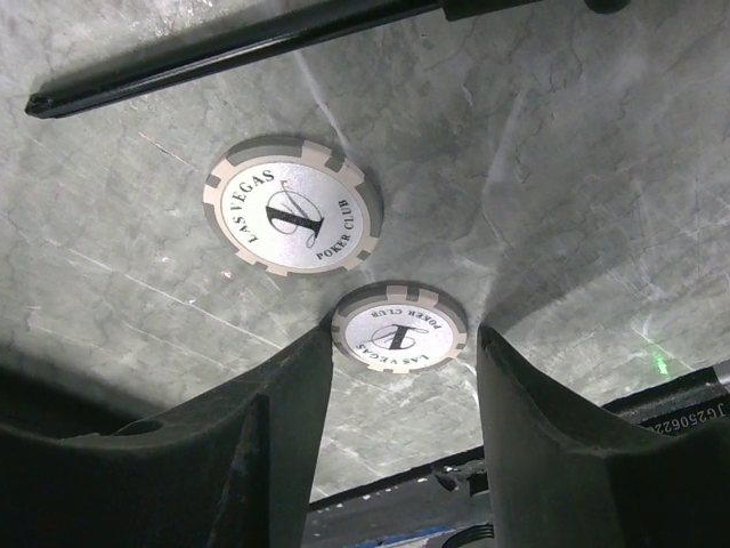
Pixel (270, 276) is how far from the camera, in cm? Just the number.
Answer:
13.5
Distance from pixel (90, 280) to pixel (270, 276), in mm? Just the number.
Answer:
50
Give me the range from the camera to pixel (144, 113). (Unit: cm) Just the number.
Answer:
10.2
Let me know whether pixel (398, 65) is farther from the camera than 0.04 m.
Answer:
yes
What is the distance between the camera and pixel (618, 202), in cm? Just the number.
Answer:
10.6
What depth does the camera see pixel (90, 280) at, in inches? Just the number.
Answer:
5.6
